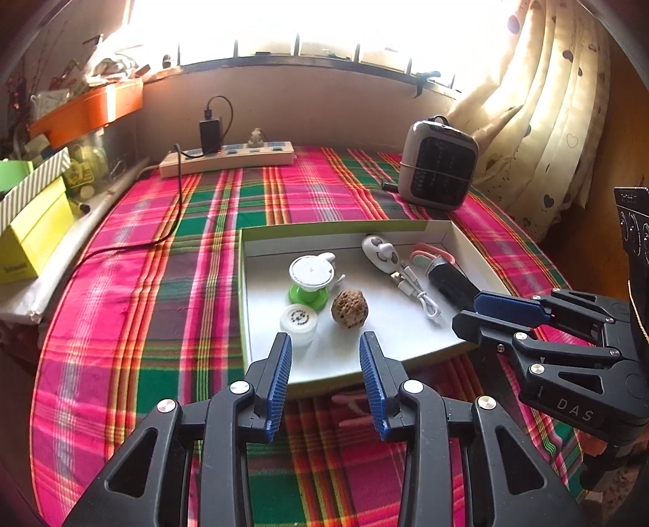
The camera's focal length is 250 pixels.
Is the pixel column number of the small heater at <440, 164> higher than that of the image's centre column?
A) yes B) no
A
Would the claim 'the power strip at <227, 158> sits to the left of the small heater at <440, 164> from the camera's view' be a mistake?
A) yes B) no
B
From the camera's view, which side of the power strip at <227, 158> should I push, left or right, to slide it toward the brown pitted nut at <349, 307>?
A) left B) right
A
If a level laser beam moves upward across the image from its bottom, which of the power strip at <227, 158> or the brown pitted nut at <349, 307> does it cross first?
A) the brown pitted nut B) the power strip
A
